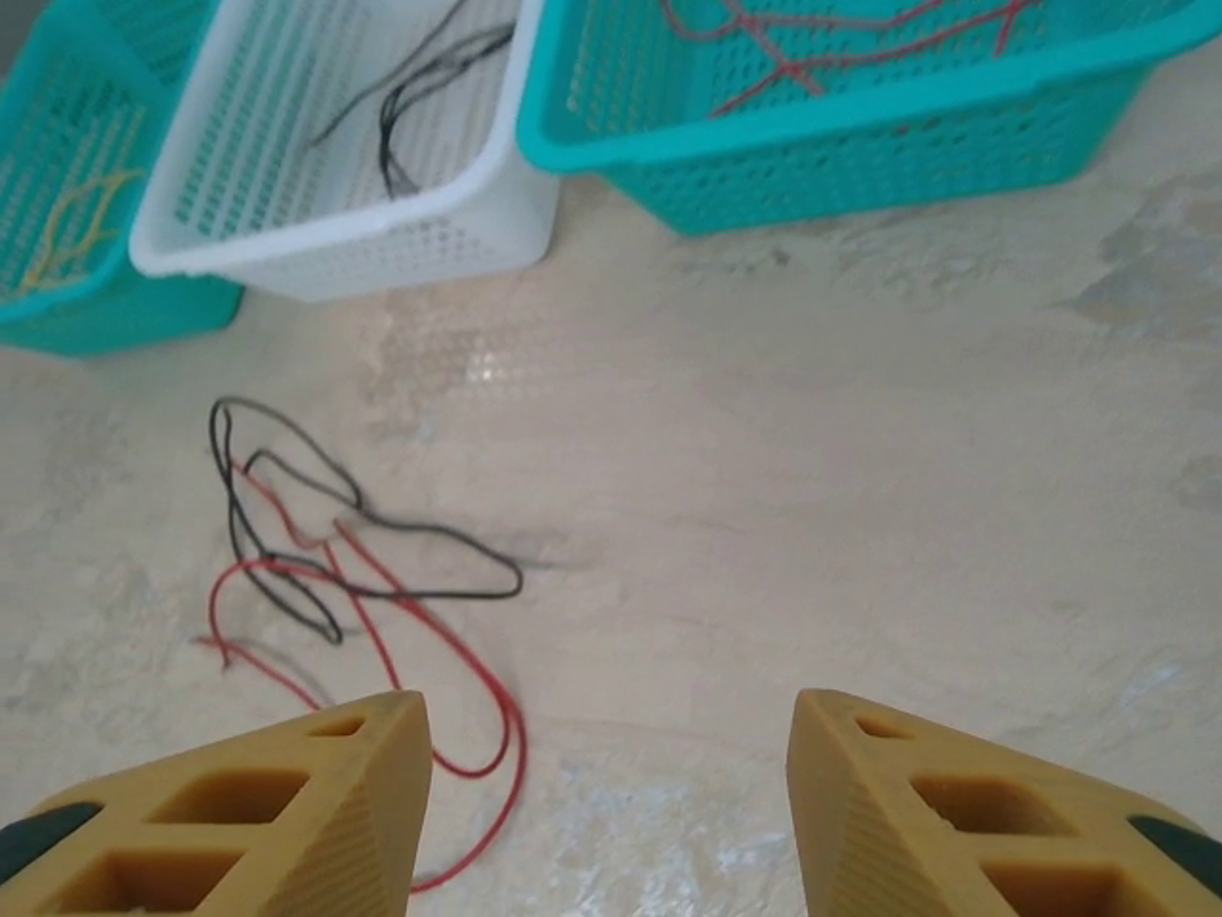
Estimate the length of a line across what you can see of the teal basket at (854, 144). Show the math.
True span ≈ 23.6 cm
Edges: (520, 117), (1117, 117)
Apparent span = 1117 - 520 = 597 px
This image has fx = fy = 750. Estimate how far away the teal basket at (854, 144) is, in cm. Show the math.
Depth = focal length · true span / apparent span = 750 · 23.6 / 597 = 29.6 cm
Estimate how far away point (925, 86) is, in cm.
25.0
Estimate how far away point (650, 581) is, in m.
0.342
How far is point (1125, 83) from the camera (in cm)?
26.2
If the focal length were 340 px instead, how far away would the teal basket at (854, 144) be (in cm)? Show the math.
Depth = focal length · true span / apparent span = 340 · 23.6 / 597 = 13.4 cm
